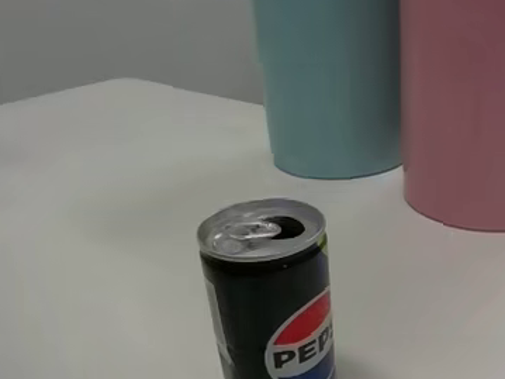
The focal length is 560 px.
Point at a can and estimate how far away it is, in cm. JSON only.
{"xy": [267, 289], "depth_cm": 21.0}
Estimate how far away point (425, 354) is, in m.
0.307
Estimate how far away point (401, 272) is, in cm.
38.4
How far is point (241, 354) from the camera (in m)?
0.229
